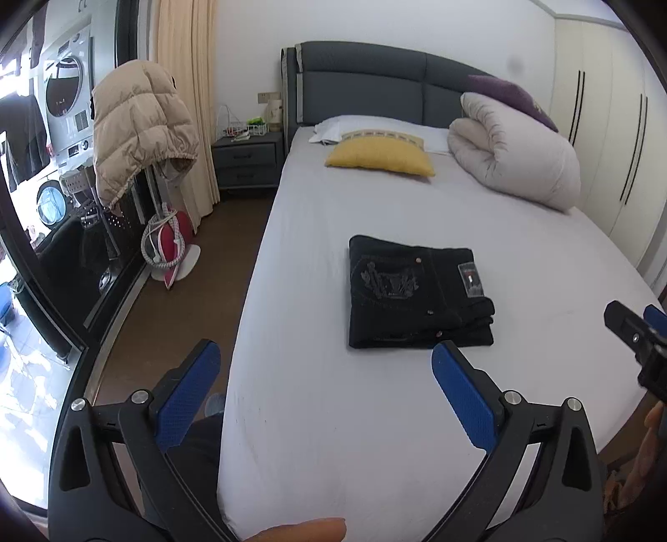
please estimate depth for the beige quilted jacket 27.1 inches.
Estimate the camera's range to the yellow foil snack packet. No yellow foil snack packet visible.
